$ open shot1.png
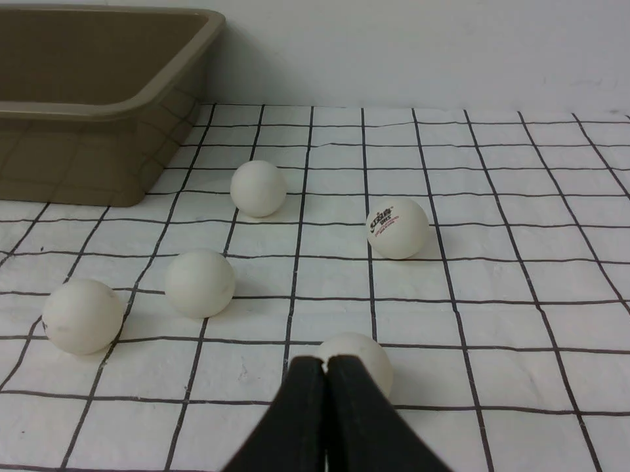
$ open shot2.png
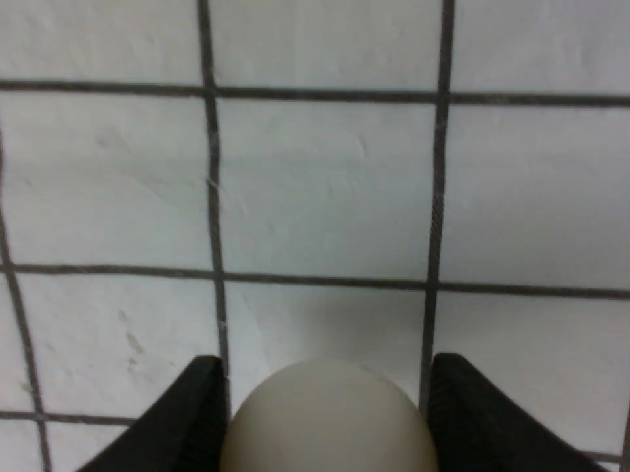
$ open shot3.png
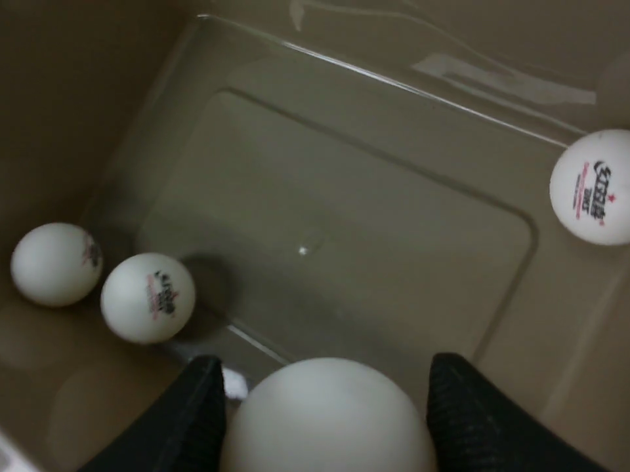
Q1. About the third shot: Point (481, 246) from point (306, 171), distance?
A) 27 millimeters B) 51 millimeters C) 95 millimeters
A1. C

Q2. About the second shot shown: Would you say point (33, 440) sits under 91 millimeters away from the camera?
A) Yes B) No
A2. B

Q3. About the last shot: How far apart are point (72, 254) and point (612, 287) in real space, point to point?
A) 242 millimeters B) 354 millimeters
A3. A

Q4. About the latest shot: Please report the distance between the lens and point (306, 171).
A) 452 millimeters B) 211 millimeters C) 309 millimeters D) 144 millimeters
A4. C

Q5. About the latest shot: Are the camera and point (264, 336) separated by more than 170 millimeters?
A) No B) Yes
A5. B

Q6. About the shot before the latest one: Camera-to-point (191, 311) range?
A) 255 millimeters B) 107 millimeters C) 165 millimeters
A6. C

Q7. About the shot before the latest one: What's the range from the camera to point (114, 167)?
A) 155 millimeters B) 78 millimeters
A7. A

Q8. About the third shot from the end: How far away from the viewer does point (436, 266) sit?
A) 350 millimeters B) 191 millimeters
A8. A

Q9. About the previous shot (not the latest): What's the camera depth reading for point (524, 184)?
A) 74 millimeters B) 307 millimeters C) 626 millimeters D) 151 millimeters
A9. D

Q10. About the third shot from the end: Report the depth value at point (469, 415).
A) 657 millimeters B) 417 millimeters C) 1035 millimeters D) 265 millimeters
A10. D

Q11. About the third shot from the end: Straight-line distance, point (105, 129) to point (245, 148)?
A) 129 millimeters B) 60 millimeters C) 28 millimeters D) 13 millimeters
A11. A

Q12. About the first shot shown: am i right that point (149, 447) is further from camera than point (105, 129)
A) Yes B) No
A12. B

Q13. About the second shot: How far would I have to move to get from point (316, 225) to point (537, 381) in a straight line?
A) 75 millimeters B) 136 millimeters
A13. A

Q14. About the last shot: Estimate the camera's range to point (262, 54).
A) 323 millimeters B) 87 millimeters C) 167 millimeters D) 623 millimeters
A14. A

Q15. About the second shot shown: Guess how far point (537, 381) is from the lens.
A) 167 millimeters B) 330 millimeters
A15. A

